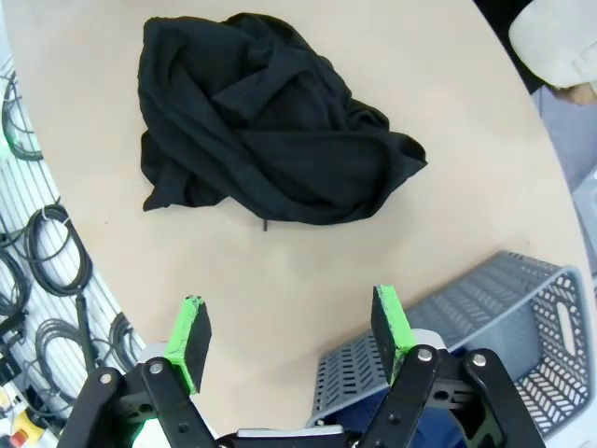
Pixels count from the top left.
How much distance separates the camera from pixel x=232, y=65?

I'd say 27.7cm.

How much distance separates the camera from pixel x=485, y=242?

I'd say 36.7cm.

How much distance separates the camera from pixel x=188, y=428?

I'd say 7.5cm.

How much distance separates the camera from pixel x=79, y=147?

I'd say 37.3cm.

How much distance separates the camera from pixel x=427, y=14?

I'd say 32.5cm.

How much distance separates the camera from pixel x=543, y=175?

I'd say 34.9cm.

